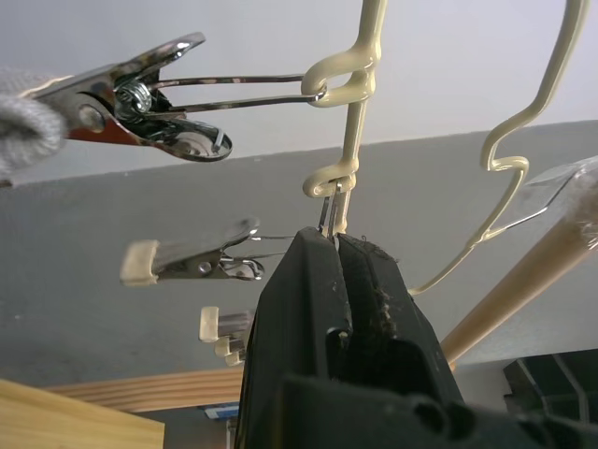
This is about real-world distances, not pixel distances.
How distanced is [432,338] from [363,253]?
0.074ft

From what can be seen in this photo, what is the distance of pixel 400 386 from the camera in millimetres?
63

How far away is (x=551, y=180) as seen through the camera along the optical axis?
0.549ft

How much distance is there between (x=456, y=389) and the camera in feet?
0.201

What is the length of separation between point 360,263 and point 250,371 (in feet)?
0.101

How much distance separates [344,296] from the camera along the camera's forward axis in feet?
0.230

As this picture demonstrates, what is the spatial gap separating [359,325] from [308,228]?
27 mm

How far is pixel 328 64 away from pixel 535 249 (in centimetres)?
17.0

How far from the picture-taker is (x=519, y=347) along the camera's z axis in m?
0.507

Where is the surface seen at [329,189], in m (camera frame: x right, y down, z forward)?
(0.009, -0.010, 0.109)

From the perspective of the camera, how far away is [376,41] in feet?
0.288

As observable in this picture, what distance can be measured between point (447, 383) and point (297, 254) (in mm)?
37

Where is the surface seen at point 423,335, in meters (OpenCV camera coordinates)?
(0.022, 0.020, 0.065)

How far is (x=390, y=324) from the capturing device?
6.5 cm

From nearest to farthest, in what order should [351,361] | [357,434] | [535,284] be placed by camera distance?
[357,434], [351,361], [535,284]

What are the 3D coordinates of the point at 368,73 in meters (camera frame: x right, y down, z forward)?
(0.017, -0.038, 0.091)

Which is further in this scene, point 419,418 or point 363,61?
point 363,61

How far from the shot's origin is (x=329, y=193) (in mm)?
110

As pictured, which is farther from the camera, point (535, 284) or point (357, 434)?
point (535, 284)

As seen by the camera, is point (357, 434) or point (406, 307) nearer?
point (357, 434)

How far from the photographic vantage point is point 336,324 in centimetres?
6.4

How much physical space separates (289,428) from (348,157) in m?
0.075

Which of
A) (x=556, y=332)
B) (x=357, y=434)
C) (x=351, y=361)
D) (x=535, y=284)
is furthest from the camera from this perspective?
(x=556, y=332)
